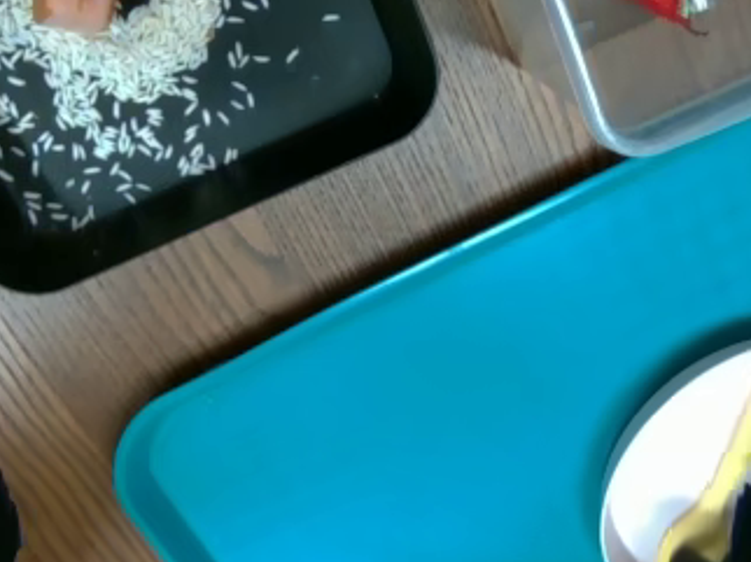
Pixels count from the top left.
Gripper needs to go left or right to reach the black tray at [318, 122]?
left
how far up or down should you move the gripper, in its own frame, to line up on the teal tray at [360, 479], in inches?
down 8 inches
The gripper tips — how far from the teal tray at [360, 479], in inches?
about 12 inches
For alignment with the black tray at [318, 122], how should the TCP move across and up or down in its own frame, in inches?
left 1 inch, then down 1 inch
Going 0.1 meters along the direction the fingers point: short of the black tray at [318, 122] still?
yes
